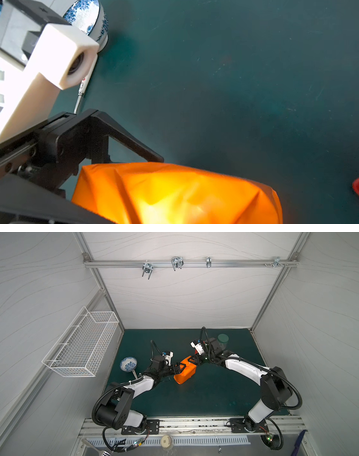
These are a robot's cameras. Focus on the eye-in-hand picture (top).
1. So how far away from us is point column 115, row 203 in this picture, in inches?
5.2 inches, roughly.
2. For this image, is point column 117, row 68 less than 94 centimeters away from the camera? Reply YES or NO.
YES
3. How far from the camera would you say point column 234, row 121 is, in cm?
26.1 centimeters or so.
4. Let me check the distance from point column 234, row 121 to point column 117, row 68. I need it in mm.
Roughly 245 millimeters.
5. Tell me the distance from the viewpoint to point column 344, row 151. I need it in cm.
I'd estimate 20.1 centimeters.
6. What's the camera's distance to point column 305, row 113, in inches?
It's about 9.0 inches away.
